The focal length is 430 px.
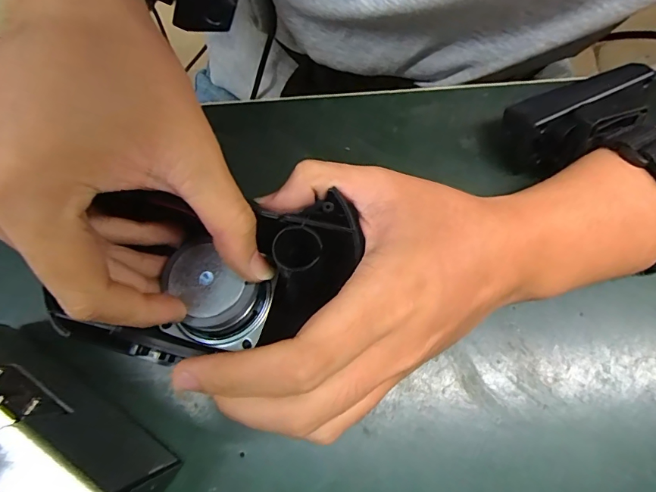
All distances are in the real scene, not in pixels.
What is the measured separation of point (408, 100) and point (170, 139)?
17.4 cm

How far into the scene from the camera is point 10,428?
15.8cm

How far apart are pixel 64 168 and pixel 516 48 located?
0.812ft

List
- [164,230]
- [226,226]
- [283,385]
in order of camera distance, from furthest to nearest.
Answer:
1. [164,230]
2. [226,226]
3. [283,385]

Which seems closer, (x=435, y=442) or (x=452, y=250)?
(x=452, y=250)

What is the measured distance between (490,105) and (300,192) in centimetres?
15.8

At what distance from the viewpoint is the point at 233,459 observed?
8.77 inches

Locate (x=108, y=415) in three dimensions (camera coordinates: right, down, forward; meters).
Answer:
(-0.113, 0.087, 0.222)

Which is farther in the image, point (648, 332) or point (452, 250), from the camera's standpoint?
point (648, 332)

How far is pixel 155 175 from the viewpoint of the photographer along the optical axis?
15.8 cm

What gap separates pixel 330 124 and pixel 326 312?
0.162m

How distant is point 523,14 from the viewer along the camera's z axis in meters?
0.241

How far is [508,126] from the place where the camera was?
248 millimetres

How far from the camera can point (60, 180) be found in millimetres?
132

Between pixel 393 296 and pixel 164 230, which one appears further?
pixel 164 230

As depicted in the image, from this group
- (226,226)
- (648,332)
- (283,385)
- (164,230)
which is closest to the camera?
(283,385)

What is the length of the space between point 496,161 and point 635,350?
129 mm

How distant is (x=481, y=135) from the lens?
27.2 centimetres

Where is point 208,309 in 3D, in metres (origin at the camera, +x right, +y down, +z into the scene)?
(-0.053, 0.028, 0.191)

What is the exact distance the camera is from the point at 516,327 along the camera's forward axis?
23.6 cm

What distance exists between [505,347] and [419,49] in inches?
7.60

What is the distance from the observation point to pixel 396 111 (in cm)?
27.7

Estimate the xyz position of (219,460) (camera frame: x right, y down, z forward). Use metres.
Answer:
(-0.056, 0.111, 0.223)
